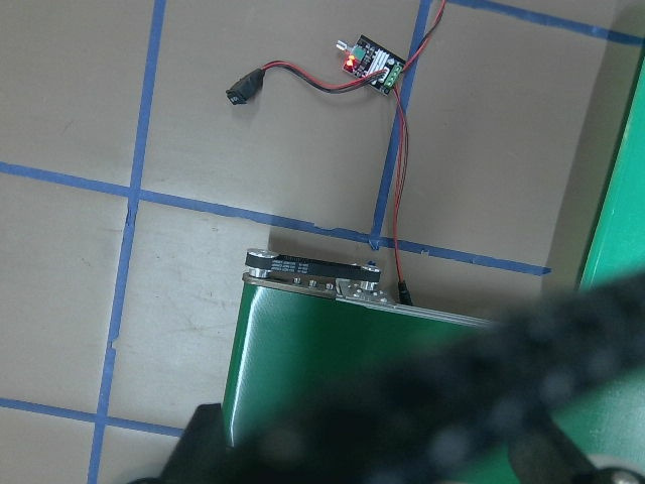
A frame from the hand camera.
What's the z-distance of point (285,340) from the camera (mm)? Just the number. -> 404
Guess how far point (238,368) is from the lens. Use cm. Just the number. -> 40.7
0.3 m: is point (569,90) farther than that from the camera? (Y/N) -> Y
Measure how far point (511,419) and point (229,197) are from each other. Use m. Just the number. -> 0.361
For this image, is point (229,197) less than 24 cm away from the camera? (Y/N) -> N
